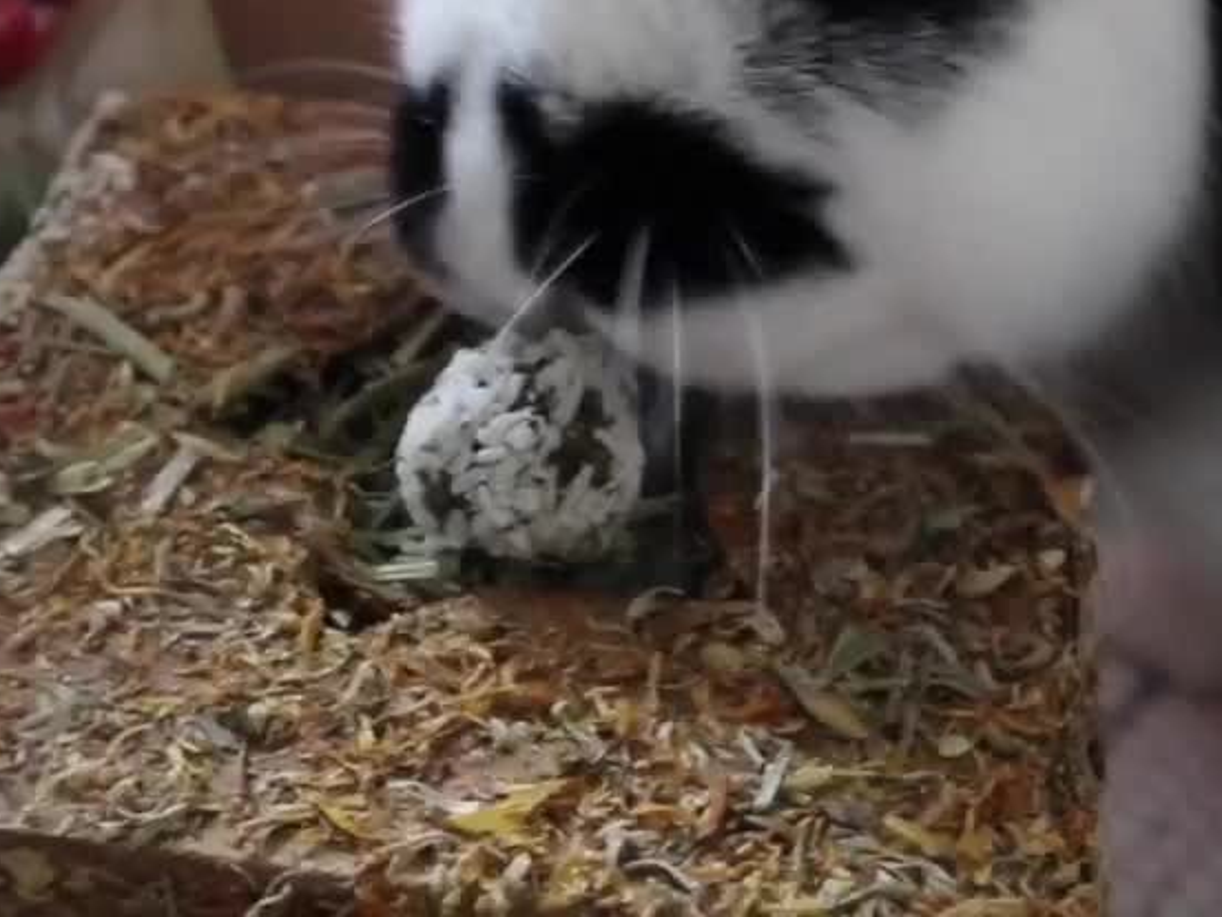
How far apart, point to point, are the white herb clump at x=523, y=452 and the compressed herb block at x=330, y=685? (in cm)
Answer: They're about 2.7 centimeters apart.
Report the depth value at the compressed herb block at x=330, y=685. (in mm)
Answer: Estimated at 342 millimeters.
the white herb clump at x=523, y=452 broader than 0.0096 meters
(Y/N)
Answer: Y
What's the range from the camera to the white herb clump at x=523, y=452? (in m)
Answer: 0.351 meters, roughly.
